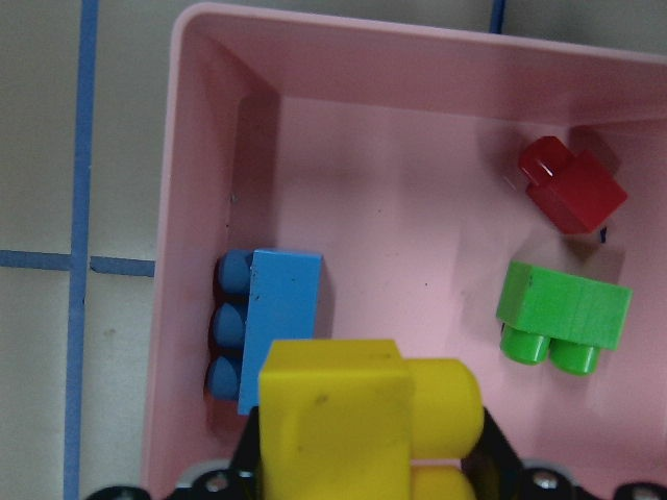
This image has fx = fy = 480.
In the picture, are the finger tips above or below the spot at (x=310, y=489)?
Above
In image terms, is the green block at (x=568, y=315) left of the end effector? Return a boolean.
False
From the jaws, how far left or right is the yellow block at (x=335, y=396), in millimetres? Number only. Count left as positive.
+12
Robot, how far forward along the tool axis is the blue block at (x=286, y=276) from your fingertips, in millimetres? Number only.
114
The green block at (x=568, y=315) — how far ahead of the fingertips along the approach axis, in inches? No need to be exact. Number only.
5
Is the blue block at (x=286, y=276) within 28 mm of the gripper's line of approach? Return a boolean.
False
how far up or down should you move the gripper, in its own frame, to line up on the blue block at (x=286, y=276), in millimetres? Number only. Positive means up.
+31
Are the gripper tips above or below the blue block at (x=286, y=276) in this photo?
Below
